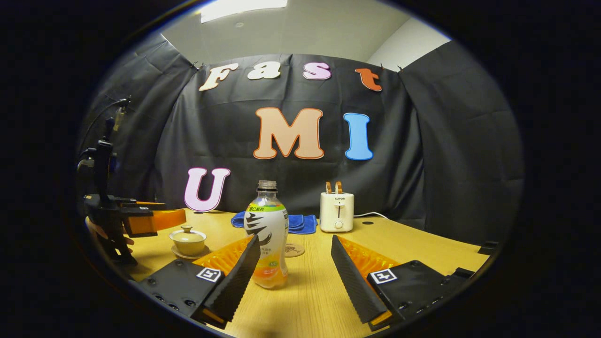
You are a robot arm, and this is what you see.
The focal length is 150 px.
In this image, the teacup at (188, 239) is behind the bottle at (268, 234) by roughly 2.5 cm.
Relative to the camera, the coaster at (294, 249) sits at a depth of 36.3 cm.
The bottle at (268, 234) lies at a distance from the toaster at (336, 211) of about 39.2 cm.
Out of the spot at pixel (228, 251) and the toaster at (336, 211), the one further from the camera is the toaster at (336, 211).
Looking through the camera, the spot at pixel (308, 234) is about 49.9 cm away.
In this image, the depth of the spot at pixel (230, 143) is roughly 78.9 cm.
